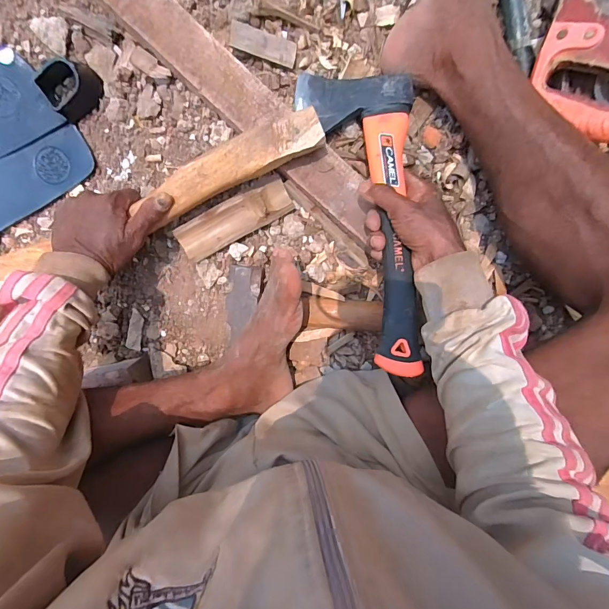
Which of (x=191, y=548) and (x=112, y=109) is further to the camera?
(x=112, y=109)

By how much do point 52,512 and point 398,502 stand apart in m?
0.229

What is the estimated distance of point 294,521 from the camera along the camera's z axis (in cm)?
20.6

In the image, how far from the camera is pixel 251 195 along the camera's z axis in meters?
0.463

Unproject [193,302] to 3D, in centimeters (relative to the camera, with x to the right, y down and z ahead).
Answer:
(-15.7, -0.3, 52.8)

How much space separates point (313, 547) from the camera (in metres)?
0.184

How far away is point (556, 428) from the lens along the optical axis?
0.311m

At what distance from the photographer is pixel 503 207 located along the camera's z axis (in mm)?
405

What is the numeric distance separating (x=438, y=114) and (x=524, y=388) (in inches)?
13.26

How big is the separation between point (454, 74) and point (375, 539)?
0.442m

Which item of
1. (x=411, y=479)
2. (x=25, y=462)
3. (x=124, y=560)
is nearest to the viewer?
(x=124, y=560)

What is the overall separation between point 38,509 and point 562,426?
0.393 metres

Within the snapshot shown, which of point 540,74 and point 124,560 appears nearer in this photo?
point 124,560

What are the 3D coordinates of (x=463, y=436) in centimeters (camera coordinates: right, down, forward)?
(14.1, 11.7, 33.1)

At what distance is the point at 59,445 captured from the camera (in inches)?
13.09

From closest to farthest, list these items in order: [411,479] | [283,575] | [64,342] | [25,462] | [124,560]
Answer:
[283,575] → [124,560] → [25,462] → [64,342] → [411,479]

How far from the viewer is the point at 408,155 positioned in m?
0.466

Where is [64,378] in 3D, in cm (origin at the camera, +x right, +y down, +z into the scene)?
(-22.0, 6.7, 34.2)

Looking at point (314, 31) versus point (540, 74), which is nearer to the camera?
point (540, 74)

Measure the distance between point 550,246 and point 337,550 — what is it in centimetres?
34.7

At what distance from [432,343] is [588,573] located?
0.639ft

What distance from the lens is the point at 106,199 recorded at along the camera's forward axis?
0.407 m

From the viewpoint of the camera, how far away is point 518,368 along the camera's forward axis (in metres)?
0.318
